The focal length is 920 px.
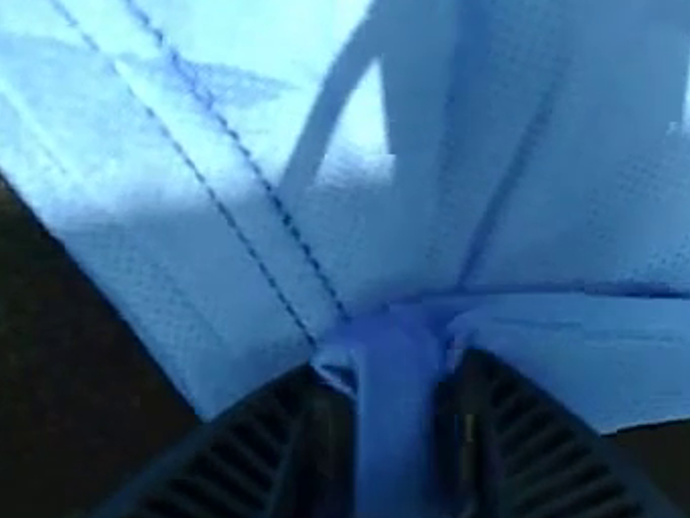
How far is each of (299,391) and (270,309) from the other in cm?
1.3

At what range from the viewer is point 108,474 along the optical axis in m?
0.15

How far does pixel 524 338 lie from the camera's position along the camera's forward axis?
0.13 meters

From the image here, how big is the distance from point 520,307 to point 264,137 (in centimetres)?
4.3

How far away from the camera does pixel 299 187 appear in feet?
0.40

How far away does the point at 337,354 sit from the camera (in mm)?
122

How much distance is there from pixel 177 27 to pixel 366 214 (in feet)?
0.11

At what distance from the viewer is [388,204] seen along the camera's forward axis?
0.405ft

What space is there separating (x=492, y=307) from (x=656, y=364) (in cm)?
2.7

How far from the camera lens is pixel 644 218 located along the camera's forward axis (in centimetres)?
12.5

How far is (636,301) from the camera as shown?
129mm

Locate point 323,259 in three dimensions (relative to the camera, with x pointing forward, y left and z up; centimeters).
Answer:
(12.4, 0.3, 0.0)

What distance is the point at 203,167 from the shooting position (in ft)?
0.38

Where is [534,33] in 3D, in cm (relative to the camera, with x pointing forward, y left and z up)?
(11.5, -2.4, 2.9)

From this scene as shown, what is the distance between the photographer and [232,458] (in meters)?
0.11

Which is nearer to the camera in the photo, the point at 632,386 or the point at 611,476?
the point at 611,476

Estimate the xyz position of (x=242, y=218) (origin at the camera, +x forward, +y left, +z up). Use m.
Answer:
(0.120, 0.013, 0.005)

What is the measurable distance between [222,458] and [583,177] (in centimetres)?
5.9
